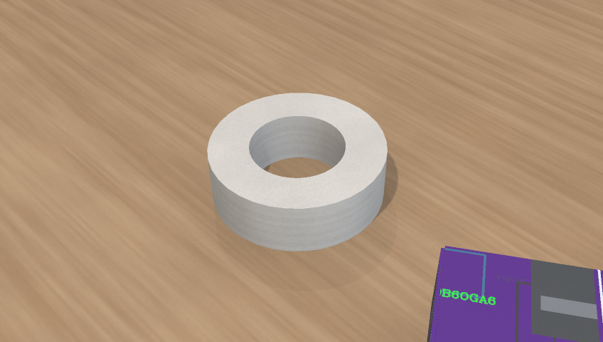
Operator: Say how far the point at 133,15 is from the point at 263,116. Use cm. A rough figure will do.
Robot: 12
Operator: Give me the depth of the point at 540,271. Use cm. A rough figure will do.
Robot: 19
Operator: Need depth of the point at 284,297 from the camera. Use cm. A rough figure will do.
Robot: 22
Operator: Find the depth of the point at 263,116. Use cm. A rough figure will do.
Robot: 25
Operator: Quick one: depth of the point at 273,81, in cm? A rough figure will do.
Robot: 30
